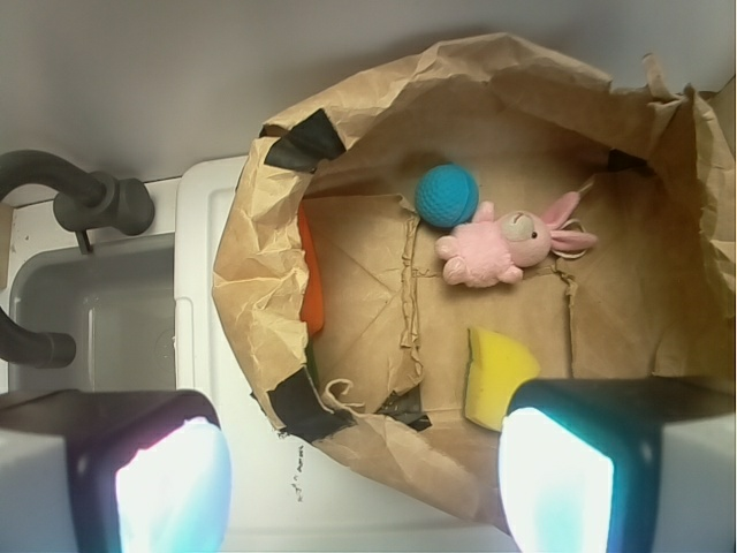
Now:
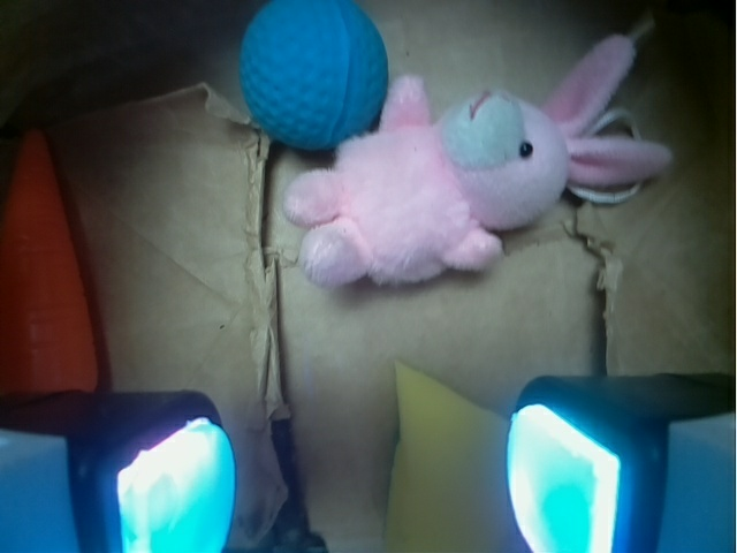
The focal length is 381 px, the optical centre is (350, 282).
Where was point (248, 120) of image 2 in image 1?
[413, 210]
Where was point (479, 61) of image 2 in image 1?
[514, 192]
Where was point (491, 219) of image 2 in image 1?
[518, 261]
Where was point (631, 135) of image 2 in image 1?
[581, 229]
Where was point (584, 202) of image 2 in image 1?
[559, 257]
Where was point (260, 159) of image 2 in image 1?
[414, 226]
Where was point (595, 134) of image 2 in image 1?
[563, 228]
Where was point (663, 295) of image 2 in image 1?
[599, 303]
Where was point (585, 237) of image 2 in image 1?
[560, 273]
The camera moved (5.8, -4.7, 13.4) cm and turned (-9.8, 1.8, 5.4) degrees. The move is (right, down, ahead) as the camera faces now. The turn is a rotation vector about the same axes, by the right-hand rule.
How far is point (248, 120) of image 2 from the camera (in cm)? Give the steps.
Match in image 1: (413, 210)
Lens distortion: small
With the camera's turn undone = (413, 210) rotated by (9.8, -1.8, -5.4) degrees = (393, 135)
Parallax in x = 393 - 248 = 145 px
Pixels from centre = 393 - 350 = 43 px
Depth = (focal length · move right - pixels from centre · move ahead) / parallax = (381 · 5.8 - 43 · 13.4) / 145 = (2209.8 - 576.2) / 145 = 1633.6 / 145 = 11.3 cm
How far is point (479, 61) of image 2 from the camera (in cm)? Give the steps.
Match in image 1: (514, 192)
Lens distortion: too large to triangulate
Estimated depth ≈ 11.6 cm
